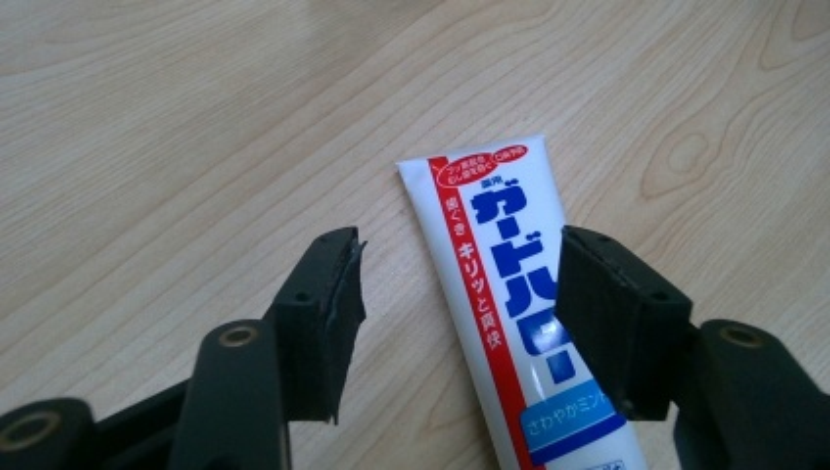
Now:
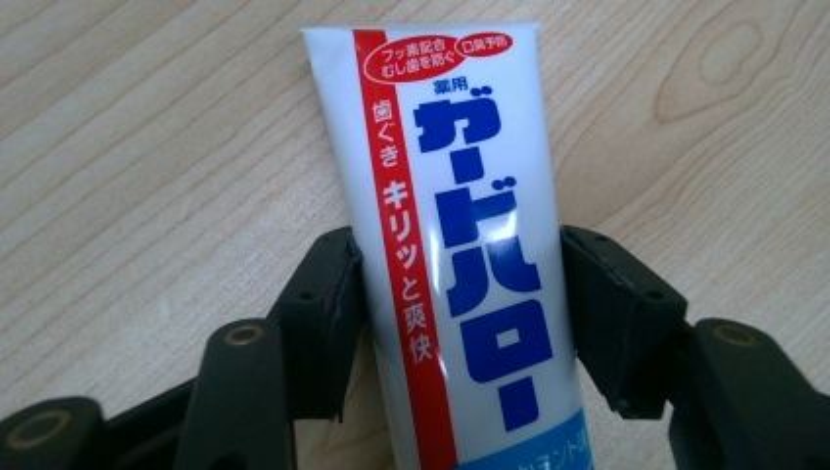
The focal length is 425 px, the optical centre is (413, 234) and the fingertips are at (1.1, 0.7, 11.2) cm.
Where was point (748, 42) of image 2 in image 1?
[699, 145]
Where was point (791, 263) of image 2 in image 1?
[758, 292]
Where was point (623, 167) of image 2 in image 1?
[624, 228]
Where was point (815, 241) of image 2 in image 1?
[772, 277]
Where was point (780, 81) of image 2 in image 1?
[725, 169]
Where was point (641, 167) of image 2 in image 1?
[636, 228]
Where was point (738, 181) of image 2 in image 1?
[708, 236]
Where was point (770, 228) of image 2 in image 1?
[737, 268]
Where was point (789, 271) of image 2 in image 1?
[758, 298]
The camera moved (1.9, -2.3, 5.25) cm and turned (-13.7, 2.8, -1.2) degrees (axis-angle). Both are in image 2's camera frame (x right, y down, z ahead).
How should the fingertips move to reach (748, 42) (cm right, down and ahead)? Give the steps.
Match in image 1: (699, 145)
Lens distortion: small
Corrected for the turn = (699, 145) rotated by (13.7, -2.8, 1.2) degrees = (694, 42)
Disparity in x = 694 - 748 = -54 px
Pixels from centre = 694 - 413 = 281 px
Depth = (focal length · move right - pixels from centre · move ahead) / disparity = (425 · 1.9 - 281 · 5.25) / (-54) = (807.5 - 1475.25) / (-54) = -667.75 / (-54) = 12.4 cm
Right of the camera ≈ 9.9 cm
Down from the camera ≈ -5.7 cm
Offset = (right, down, depth) - fingertips = (9.9, -5.7, 12.4) - (1.1, 0.7, 11.2) = (8.8, -6.4, 1.2) cm
Between the fingers? no
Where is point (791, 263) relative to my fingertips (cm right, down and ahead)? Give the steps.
Match in image 1: (758, 292)
Lens distortion: small
Corrected for the turn = (758, 292) rotated by (13.7, -2.8, 1.2) degrees = (723, 196)
Disparity in x = 723 - 791 = -68 px
Pixels from centre = 723 - 413 = 310 px
Depth = (focal length · move right - pixels from centre · move ahead) / disparity = (425 · 1.9 - 310 · 5.25) / (-68) = (807.5 - 1627.5) / (-68) = -820 / (-68) = 12.1 cm
Right of the camera = (x - centre x) · depth / focal length = (791 - 413) · 12.1 / 425 = 10.8 cm
Down from the camera = (y - centre y) · depth / focal length = (263 - 234) · 12.1 / 425 = 0.8 cm
Offset = (right, down, depth) - fingertips = (10.8, 0.8, 12.1) - (1.1, 0.7, 11.2) = (9.7, 0.1, 0.9) cm
Between the fingers? no
